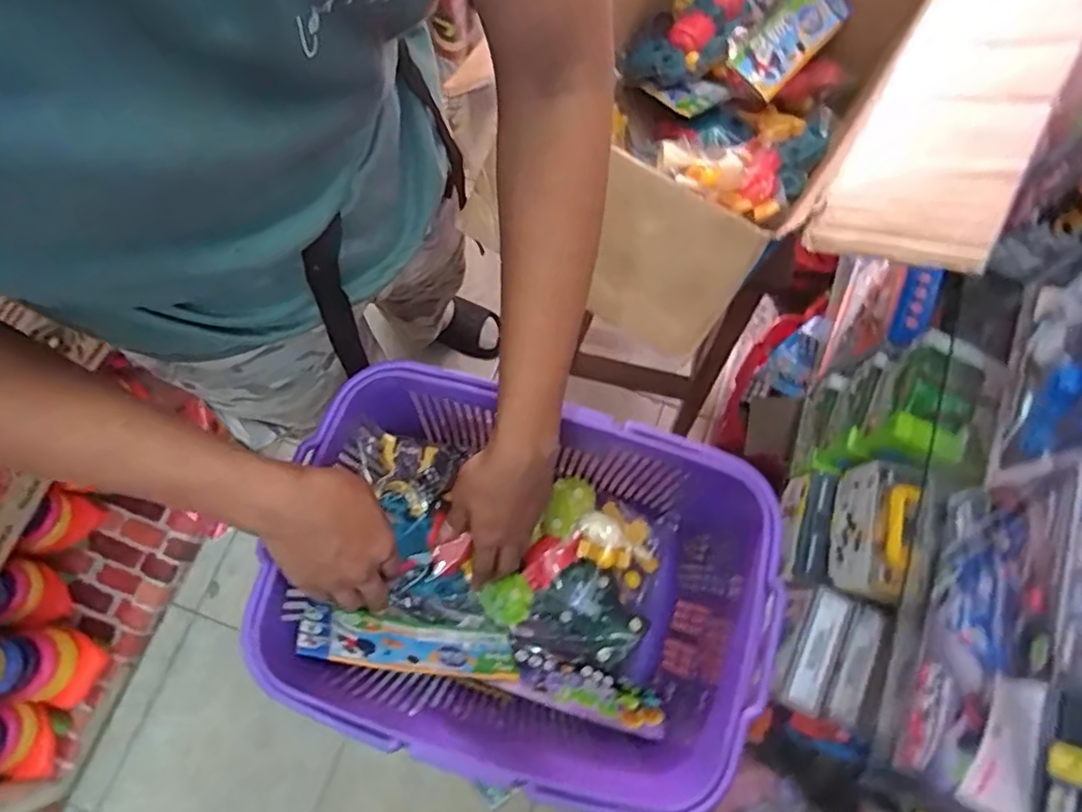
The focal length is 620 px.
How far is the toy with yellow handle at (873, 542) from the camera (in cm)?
67.3
